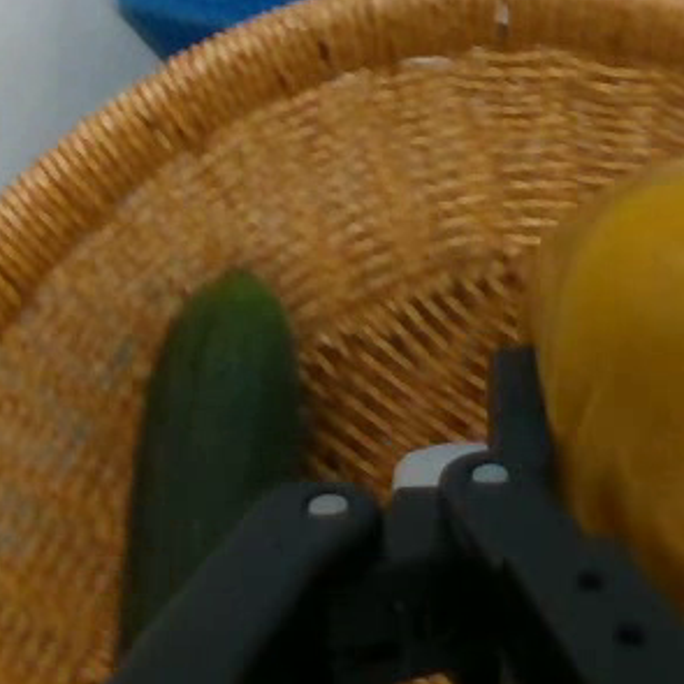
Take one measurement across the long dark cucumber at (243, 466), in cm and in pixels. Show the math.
Real size ≈ 4.1 cm
Opposite edges: (136, 454), (309, 474)
Size in the image = sqrt((309 - 136)^2 + (474 - 454)^2) = 174 px
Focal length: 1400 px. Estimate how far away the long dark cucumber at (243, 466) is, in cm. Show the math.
Distance = focal length * real size / size in the image = 1400 * 4.1 / 174 = 33.0 cm
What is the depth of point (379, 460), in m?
0.349
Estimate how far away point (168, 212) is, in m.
0.328
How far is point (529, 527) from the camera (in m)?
0.128
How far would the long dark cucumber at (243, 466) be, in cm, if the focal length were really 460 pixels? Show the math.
Distance = focal length * real size / size in the image = 460 * 4.1 / 174 = 10.8 cm
